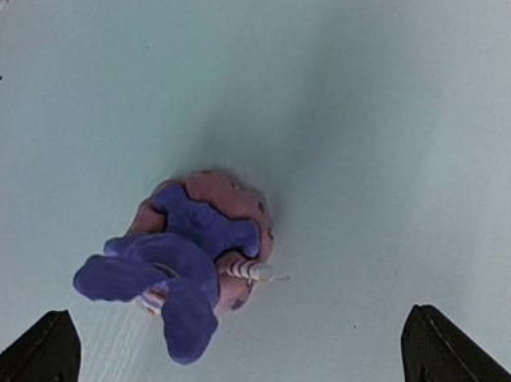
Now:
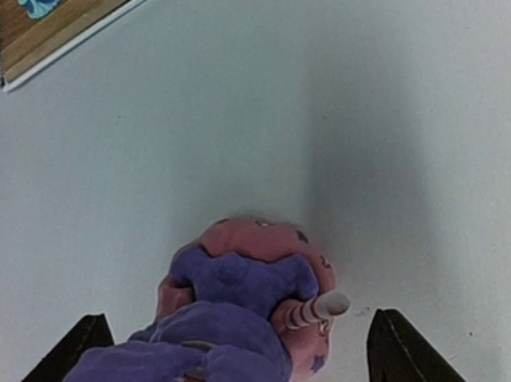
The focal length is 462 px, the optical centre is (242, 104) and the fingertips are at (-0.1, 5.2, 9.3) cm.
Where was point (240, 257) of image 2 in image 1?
[211, 208]
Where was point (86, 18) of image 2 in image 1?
out of view
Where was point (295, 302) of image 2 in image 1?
[238, 255]
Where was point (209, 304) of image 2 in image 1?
[177, 239]
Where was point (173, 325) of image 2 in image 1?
[148, 246]
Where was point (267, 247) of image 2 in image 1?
[233, 206]
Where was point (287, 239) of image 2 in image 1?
[250, 205]
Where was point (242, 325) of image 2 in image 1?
[197, 262]
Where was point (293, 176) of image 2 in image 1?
[271, 155]
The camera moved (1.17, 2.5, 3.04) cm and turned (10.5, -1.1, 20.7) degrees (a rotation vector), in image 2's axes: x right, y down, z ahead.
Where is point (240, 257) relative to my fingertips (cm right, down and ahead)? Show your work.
Same point in image 1: (211, 208)
Lens distortion: small
With the camera's turn undone = (211, 208) rotated by (-10.5, 1.1, -20.7) degrees = (275, 303)
Disparity in y = 303 − 257 = 46 px
Pixels from centre = 303 − 104 = 199 px
Depth = (focal length × move down − pixels from centre × move ahead) / disparity = (462 × 2.5 − 199 × 3.04) / 46 = (1155 − 604.96) / 46 = 550.04 / 46 = 12.0 cm
Right of the camera ≈ 0.0 cm
Down from the camera ≈ 4.2 cm
From the fingertips = (right, down, depth) − fingertips = (0.0, 4.2, 12.0) − (-0.1, 5.2, 9.3) = (0.1, -1.0, 2.7) cm
Is that point where the fingertips would close? no
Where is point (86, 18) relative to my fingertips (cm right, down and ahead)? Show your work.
Same point in image 1: out of view, so can't triangulate
Depth ≈ 22.6 cm
Right of the camera ≈ -8.0 cm
Down from the camera ≈ -4.4 cm
From the fingertips = (right, down, depth) − fingertips = (-8.0, -4.4, 22.6) − (-0.1, 5.2, 9.3) = (-7.9, -9.6, 13.3) cm
Is that point where the fingertips would close? no
